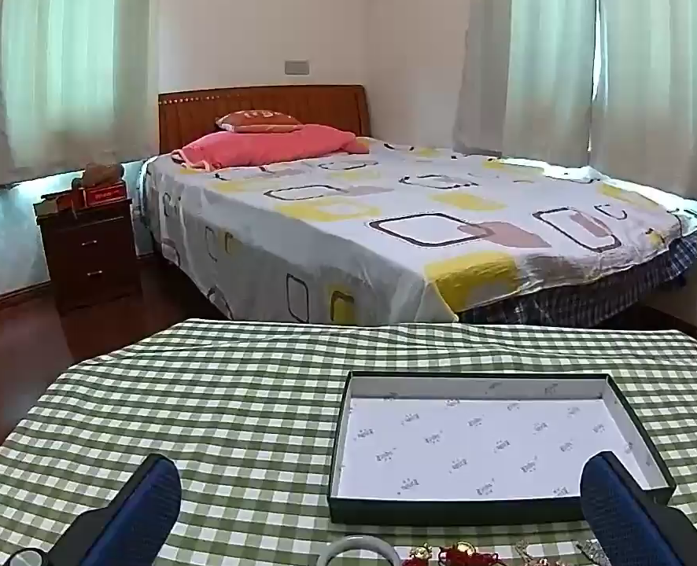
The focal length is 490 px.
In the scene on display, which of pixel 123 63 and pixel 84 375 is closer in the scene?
pixel 84 375

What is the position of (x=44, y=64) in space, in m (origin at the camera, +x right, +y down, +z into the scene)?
(-1.471, -1.076, 1.829)

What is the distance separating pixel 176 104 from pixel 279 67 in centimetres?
69.7

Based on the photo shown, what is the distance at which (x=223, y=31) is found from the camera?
2.436 m

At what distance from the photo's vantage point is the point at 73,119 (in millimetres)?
2036

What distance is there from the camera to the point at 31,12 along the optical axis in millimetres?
1675

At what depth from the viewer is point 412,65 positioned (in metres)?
2.664

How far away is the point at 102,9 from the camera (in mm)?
1925

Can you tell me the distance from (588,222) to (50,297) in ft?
8.039

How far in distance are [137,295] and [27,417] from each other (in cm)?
176.5

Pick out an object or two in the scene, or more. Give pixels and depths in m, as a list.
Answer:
- green-and-white checked tablecloth (240, 414): 0.546 m

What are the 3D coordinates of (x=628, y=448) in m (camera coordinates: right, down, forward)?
(0.309, 0.179, 0.449)

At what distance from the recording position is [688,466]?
16.18 inches

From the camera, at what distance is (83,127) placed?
2077 millimetres

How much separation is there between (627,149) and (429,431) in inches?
66.53

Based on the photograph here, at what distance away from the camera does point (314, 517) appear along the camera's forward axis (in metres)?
0.398

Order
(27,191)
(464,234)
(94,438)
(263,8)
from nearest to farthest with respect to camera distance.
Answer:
(94,438) → (464,234) → (27,191) → (263,8)

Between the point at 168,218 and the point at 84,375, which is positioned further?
the point at 168,218
